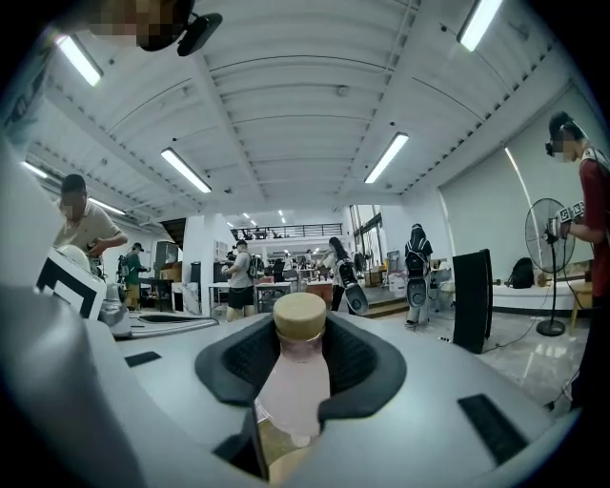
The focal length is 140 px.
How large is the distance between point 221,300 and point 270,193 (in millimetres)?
2918

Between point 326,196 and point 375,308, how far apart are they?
2.806 metres

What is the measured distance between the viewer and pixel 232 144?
1.609 m

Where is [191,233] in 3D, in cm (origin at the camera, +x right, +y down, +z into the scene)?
(-316.8, -23.1, 349.9)

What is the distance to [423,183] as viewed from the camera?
2.647 metres

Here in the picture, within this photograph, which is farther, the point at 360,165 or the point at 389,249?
the point at 389,249

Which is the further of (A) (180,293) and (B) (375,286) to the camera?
(B) (375,286)

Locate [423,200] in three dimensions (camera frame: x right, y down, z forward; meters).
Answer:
(2.916, -0.999, 2.787)

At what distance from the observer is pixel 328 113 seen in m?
1.403

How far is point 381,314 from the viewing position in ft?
7.958

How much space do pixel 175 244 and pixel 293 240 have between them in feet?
13.671

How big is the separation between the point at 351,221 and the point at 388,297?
3.680 meters

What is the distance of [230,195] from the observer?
320.0 centimetres

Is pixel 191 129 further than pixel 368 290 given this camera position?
No

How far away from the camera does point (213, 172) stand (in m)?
2.258

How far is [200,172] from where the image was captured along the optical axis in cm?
218.7

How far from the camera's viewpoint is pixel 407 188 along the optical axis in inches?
123.23

